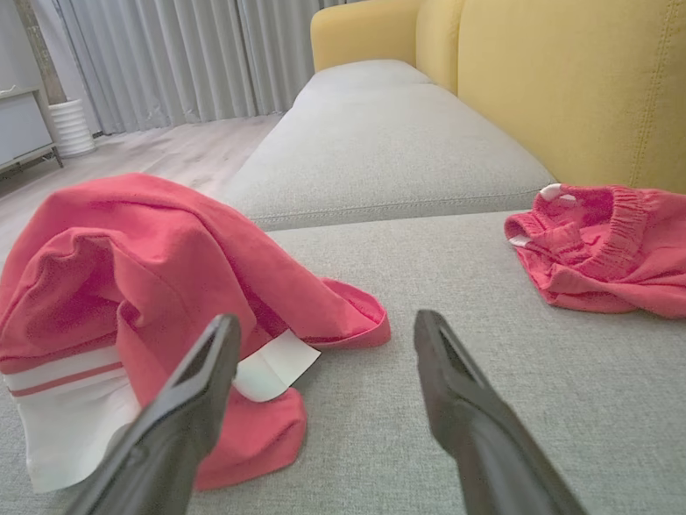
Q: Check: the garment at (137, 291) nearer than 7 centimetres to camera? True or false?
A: False
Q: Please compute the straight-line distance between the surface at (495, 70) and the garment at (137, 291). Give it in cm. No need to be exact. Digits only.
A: 108
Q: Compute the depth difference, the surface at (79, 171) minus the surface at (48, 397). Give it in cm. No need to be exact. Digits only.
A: 244
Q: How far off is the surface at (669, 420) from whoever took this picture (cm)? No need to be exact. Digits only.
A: 21
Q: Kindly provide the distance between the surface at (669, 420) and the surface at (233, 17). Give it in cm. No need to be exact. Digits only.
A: 384
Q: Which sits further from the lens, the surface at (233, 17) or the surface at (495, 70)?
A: surface at (233, 17)
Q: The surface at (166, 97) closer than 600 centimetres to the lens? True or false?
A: True
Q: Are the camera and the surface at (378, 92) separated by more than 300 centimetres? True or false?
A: False
